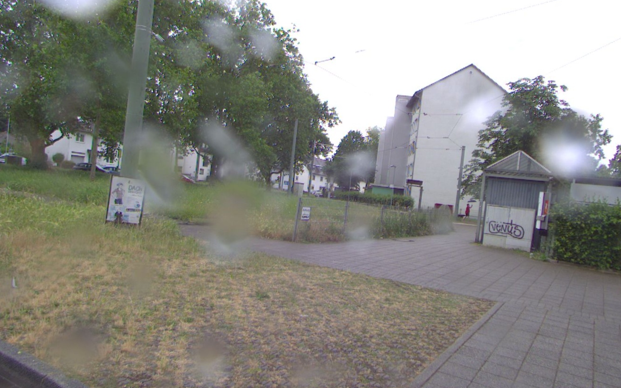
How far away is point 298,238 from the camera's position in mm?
12008

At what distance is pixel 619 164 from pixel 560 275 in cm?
7171

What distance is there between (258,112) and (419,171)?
2289 centimetres

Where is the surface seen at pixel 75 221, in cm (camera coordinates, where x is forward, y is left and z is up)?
(880, 436, -51)

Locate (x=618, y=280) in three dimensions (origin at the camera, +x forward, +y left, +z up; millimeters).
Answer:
(10191, -6992, -1888)

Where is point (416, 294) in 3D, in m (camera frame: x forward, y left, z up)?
(6.97, -1.62, -1.48)

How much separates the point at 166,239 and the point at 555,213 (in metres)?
9.91

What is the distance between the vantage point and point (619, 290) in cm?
901

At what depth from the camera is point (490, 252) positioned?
44.6 ft

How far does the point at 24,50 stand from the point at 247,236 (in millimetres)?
25270

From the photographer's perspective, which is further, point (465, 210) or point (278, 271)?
point (465, 210)

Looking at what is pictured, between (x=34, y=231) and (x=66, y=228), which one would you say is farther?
(x=66, y=228)

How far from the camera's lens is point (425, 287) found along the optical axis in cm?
770

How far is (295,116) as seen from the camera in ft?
139

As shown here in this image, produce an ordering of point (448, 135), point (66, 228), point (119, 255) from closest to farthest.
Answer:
point (119, 255) < point (66, 228) < point (448, 135)

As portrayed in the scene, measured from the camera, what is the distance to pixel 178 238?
10047 millimetres

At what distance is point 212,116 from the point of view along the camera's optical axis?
43230mm

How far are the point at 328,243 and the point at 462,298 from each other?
19.2 feet

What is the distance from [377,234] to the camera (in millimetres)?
15609

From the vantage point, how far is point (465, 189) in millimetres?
43595

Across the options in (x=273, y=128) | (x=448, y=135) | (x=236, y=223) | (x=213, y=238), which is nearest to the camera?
(x=213, y=238)

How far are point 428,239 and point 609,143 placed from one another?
60.9 meters

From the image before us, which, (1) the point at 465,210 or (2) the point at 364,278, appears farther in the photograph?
(1) the point at 465,210
